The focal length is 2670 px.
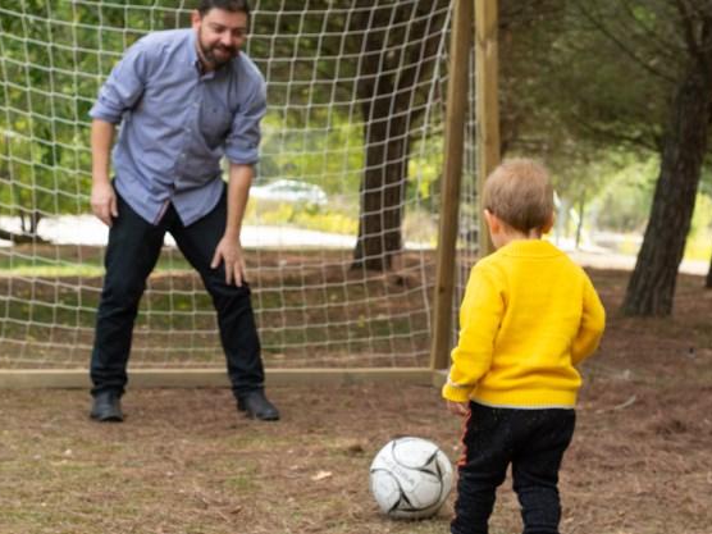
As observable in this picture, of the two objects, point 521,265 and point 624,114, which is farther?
point 624,114

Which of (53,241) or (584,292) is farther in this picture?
(53,241)

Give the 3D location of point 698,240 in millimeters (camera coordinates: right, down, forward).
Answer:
(9349, -734, 73007)

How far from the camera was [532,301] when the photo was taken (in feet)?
23.5

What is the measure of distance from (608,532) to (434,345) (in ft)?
19.9

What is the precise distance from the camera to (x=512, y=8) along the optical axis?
23386mm

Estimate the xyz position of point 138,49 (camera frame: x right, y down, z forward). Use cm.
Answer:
(-95, -95, 1171)

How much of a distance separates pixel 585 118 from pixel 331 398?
17649mm

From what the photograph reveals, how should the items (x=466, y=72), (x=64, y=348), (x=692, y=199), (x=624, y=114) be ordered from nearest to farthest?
(x=466, y=72)
(x=64, y=348)
(x=692, y=199)
(x=624, y=114)

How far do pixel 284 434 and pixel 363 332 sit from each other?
8.32 m

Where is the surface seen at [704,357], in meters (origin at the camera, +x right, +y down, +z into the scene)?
(2.37, 0.62, 18.19)

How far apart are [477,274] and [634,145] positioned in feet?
86.2

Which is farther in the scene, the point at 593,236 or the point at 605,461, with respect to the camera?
the point at 593,236

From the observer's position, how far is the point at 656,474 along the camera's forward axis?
1020cm

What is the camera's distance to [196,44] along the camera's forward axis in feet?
38.8

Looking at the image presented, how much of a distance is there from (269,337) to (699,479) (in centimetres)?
961

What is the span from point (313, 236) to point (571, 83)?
328 cm

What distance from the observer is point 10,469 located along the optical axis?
9.93 metres

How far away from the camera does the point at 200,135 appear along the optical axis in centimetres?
1200

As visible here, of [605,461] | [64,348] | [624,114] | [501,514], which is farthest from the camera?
[624,114]

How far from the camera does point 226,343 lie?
12.3m

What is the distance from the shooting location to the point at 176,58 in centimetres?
1184

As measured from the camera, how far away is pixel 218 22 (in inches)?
449
